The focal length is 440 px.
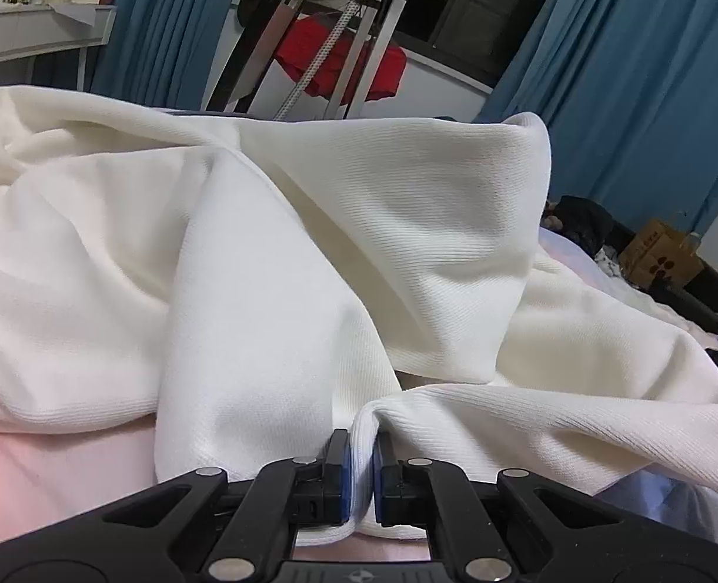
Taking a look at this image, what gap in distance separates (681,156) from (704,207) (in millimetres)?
326

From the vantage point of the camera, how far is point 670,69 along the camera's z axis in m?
1.36

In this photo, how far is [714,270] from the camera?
1532mm

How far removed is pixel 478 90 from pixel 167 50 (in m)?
1.24

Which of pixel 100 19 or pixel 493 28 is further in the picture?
pixel 493 28

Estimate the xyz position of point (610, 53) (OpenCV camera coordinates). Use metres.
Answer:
(1.008, -1.011, 1.389)

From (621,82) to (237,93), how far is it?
1.51 m

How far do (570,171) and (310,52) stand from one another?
3.818 feet

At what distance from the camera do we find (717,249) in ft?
5.27

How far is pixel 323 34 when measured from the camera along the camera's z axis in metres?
1.16

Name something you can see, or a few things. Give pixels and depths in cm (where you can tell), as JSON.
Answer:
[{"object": "red cloth", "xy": [340, 60], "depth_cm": 120.5}, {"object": "pastel bed sheet", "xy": [5, 492]}, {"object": "white ribbed-knit garment", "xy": [252, 257]}, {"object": "cardboard box", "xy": [658, 260], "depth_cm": 155.8}]

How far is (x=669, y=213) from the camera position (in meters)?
1.70

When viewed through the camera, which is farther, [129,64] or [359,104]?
[129,64]

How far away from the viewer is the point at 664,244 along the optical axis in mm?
1519

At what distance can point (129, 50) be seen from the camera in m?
1.41

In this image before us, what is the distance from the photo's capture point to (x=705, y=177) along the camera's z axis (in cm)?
158.5

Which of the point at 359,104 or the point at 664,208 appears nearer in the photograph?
the point at 359,104

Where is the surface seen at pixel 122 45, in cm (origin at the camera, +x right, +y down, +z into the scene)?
(-94.6, -102.5, 138.3)
